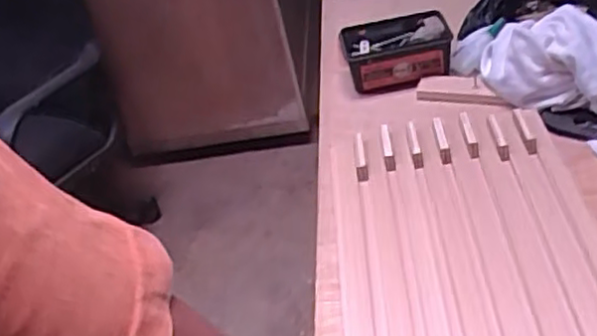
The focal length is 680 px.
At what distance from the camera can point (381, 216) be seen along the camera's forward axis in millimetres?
719

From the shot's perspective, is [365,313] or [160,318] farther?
[365,313]

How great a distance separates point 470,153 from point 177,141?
170.5 centimetres

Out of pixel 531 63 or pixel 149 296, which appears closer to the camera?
pixel 149 296

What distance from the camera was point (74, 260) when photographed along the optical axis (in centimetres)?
27.6

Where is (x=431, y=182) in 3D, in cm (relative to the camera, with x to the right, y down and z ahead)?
(14.5, 1.6, 73.1)

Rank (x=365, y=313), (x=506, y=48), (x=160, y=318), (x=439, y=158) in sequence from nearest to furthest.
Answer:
(x=160, y=318) < (x=365, y=313) < (x=439, y=158) < (x=506, y=48)

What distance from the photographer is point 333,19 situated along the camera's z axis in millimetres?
1311

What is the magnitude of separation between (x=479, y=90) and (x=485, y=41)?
8.4cm

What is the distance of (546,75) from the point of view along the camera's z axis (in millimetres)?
775

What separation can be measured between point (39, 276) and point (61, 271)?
0.035ft

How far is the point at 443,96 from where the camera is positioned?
0.865 meters

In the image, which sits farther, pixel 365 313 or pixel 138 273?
pixel 365 313

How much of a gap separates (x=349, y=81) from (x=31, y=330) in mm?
717

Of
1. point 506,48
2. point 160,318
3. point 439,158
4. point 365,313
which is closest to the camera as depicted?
point 160,318

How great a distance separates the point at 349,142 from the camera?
2.659 ft

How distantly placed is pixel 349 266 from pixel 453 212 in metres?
0.119

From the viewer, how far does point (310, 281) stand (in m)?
1.801

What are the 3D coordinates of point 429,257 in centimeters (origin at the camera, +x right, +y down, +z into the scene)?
(12.6, 8.6, 64.6)

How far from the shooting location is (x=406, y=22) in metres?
0.916

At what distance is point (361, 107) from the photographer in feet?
2.911

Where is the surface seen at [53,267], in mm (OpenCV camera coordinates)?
(-88, 36, 265)

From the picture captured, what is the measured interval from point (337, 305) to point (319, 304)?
19 mm
